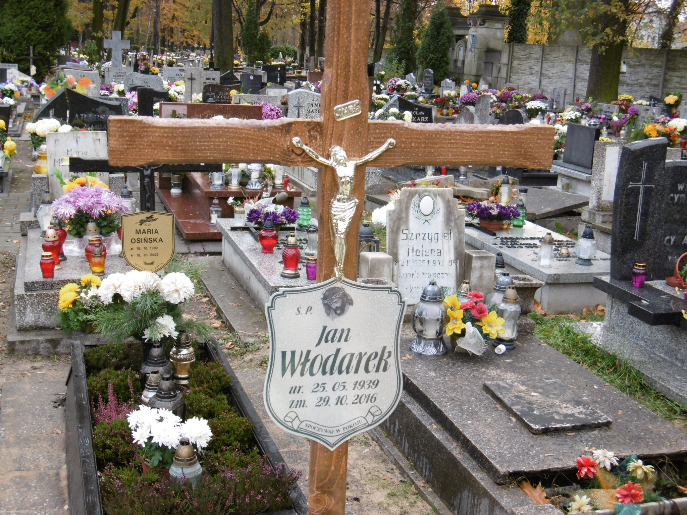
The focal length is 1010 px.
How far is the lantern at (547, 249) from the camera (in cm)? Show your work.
Edges: (550, 233), (543, 266)
Real size ≈ 22.6 cm
Apparent size = sqrt((550 - 543)^2 + (266 - 233)^2) = 34 px
Distance = focal length * real size / apparent size = 1010 * 22.6 / 34 = 671.4 cm
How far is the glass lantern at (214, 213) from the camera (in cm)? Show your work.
Edges: (215, 197), (215, 224)
Real size ≈ 22.0 cm
Apparent size = 224 - 197 = 27 px
Distance = focal length * real size / apparent size = 1010 * 22.0 / 27 = 823.0 cm
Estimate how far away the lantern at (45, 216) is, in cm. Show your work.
Edges: (45, 191), (43, 234)
Real size ≈ 28.4 cm
Apparent size = sqrt((45 - 43)^2 + (234 - 191)^2) = 43 px
Distance = focal length * real size / apparent size = 1010 * 28.4 / 43 = 667.1 cm
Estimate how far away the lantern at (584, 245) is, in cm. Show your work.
Edges: (588, 225), (585, 265)
Real size ≈ 25.5 cm
Apparent size = sqrt((588 - 585)^2 + (265 - 225)^2) = 40 px
Distance = focal length * real size / apparent size = 1010 * 25.5 / 40 = 643.9 cm
